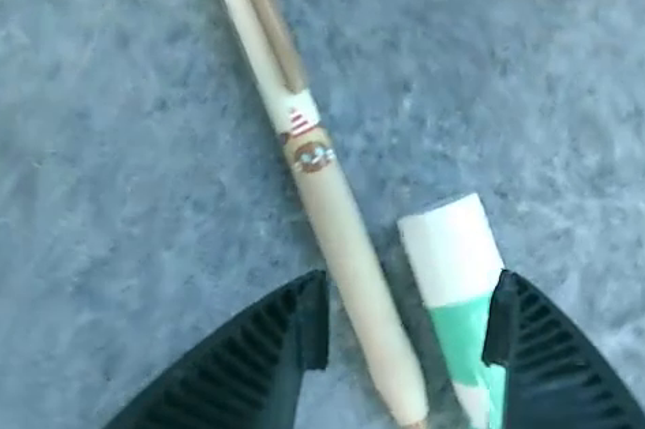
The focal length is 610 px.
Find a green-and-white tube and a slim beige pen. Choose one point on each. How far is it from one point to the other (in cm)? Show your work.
Green-and-white tube: at (454, 256), depth ≈ 13.8 cm
Slim beige pen: at (326, 198), depth ≈ 14.2 cm
Difference across the image ≈ 3.2 cm
Depth difference = 14.2 - 13.8 = 0.4 cm
Straight-line distance = sqrt(difference across the image^2 + depth difference^2) = sqrt(3.2^2 + 0.4^2) = 3.2 cm
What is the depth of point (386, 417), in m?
0.150
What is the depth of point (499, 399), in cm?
13.7
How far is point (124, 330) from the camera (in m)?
0.142
